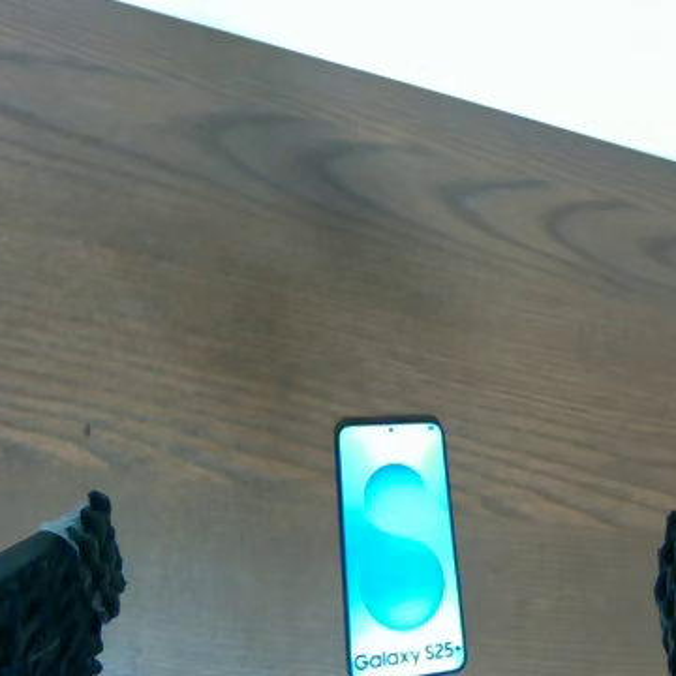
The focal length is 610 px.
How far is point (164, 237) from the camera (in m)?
0.420
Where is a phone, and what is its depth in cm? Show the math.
Pixel: (404, 626)
Edge pixels: (343, 550), (455, 543)
Size in the image = sqrt((455 - 343)^2 + (550 - 543)^2) = 112 px
Real size ≈ 7.4 cm
Depth = focal length * real size / size in the image = 610 * 7.4 / 112 = 40.3 cm
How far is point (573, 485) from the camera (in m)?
0.447
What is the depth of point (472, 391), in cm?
44.8
